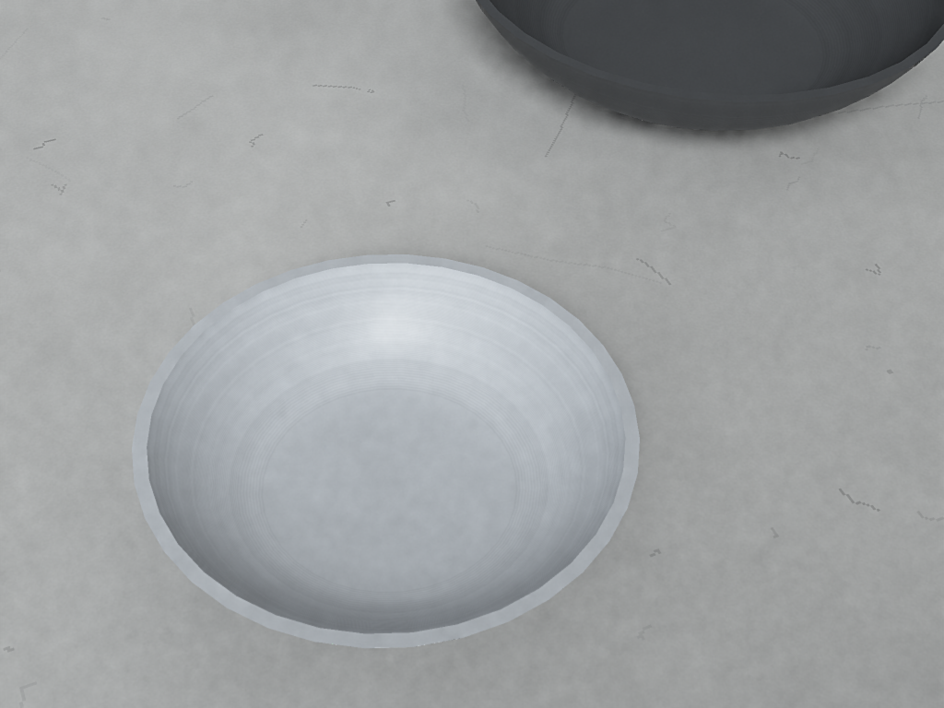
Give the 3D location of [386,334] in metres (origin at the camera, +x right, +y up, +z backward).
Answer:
(-0.020, 0.005, -0.319)

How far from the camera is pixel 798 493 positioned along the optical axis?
0.996 ft

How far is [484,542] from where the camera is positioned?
0.288 meters

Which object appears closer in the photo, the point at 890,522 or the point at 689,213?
the point at 890,522

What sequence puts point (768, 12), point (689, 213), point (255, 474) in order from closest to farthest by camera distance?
point (255, 474)
point (689, 213)
point (768, 12)

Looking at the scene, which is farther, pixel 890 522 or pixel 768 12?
pixel 768 12

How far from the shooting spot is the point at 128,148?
380 millimetres

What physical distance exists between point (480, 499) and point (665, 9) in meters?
0.202

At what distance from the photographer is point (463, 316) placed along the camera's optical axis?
31.7 centimetres

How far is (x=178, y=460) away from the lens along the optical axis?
28.5 centimetres

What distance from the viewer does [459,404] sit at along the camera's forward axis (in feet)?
1.029

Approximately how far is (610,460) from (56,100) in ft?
0.688

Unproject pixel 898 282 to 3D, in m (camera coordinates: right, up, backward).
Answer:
(0.111, 0.019, -0.351)

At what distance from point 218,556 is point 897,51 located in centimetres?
24.4

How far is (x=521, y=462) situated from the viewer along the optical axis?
0.302 meters

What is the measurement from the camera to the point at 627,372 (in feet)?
1.073

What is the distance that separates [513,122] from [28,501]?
17.6 centimetres

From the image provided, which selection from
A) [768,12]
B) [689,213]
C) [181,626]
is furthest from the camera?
[768,12]

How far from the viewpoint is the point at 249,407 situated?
0.305 metres

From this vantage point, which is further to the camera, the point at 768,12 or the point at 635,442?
the point at 768,12

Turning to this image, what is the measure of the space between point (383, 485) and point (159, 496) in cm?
5.0

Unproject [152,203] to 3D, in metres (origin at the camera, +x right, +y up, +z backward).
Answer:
(-0.086, 0.041, -0.365)

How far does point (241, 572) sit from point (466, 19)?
221mm
